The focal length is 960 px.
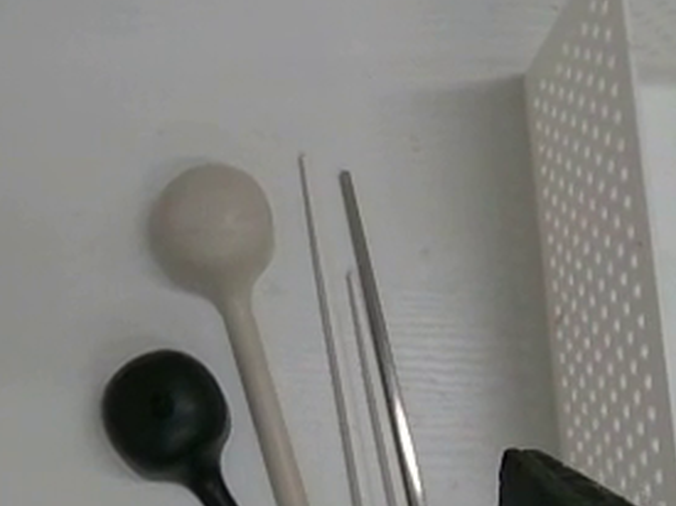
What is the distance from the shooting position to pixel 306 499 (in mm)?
346

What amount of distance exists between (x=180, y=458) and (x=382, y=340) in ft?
0.291

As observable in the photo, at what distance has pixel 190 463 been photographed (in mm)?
333

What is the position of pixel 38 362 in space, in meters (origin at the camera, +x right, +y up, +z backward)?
(-0.113, -0.041, -0.353)

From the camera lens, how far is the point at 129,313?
362 millimetres

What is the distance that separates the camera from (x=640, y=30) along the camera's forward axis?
371mm

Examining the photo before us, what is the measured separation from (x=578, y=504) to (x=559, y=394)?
0.255m

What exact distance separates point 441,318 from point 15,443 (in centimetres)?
16.7

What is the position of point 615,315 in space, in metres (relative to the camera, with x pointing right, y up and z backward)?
(0.086, -0.020, -0.306)

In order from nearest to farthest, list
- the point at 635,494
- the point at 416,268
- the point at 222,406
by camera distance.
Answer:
1. the point at 635,494
2. the point at 222,406
3. the point at 416,268

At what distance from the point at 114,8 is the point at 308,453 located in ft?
0.644

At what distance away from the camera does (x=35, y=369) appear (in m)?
0.352

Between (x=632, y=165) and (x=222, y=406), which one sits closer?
(x=632, y=165)

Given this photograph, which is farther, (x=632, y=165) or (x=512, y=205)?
(x=512, y=205)

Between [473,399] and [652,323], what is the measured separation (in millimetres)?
99

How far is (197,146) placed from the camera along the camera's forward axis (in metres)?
0.384

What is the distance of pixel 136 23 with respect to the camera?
0.397 meters

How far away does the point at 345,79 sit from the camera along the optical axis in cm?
39.8

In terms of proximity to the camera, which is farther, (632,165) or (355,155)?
(355,155)

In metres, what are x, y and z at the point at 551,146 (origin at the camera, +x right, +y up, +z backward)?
(0.078, 0.038, -0.367)

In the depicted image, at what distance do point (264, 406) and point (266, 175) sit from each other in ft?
0.301

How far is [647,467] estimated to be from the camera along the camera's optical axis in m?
0.280

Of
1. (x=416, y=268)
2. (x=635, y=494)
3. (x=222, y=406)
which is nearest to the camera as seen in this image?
(x=635, y=494)
